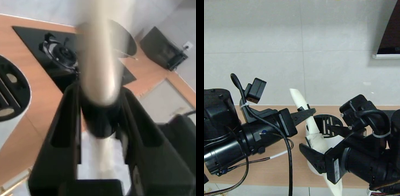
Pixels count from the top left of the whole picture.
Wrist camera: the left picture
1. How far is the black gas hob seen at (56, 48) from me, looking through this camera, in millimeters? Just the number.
802
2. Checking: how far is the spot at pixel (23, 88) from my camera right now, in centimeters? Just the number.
27.2
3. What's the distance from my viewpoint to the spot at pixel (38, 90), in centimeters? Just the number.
58.8
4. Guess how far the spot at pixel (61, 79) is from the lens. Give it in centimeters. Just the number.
71.1
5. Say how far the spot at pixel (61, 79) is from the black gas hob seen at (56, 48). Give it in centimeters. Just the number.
17.2
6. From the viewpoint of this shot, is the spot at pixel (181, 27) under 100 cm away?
No.
